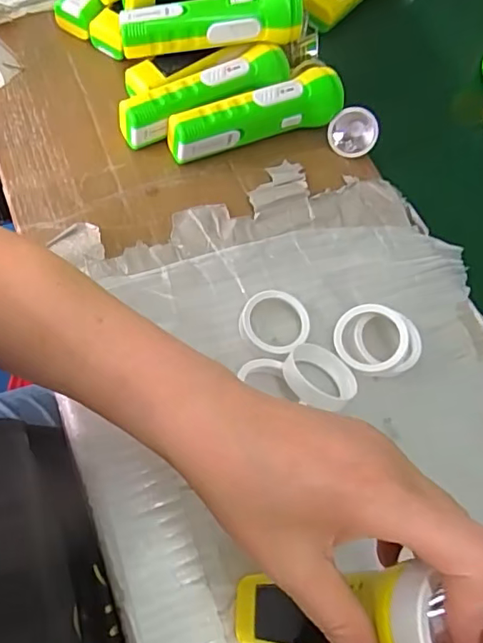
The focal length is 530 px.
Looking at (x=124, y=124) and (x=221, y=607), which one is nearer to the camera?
(x=221, y=607)

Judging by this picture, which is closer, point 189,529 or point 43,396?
point 189,529

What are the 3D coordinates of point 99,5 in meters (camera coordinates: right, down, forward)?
(-0.135, -0.300, 0.482)

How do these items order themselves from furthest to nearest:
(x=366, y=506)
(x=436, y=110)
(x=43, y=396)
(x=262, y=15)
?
(x=436, y=110), (x=43, y=396), (x=262, y=15), (x=366, y=506)

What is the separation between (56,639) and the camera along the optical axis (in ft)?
0.794

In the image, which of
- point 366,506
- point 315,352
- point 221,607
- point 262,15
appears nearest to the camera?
point 366,506

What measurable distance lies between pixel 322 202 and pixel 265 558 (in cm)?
32.9

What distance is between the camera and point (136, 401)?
240 mm

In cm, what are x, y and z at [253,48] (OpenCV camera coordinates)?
(0.8, -24.5, 47.4)

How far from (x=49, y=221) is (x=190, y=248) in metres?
0.119

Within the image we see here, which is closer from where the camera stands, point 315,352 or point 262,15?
point 315,352

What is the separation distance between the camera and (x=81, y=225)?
0.422 meters

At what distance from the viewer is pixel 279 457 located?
0.219 meters

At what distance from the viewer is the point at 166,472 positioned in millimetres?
360

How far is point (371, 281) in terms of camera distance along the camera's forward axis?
45.2cm

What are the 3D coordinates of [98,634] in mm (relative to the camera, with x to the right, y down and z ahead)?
(-99, 214, 358)

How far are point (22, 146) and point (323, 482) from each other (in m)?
0.394

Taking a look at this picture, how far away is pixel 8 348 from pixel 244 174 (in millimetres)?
284

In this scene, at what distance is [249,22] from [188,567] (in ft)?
1.395

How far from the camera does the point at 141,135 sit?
0.451 m

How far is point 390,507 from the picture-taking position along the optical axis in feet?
0.662

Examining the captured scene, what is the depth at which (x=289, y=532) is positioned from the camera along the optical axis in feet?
0.714

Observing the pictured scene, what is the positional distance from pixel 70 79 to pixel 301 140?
0.223m
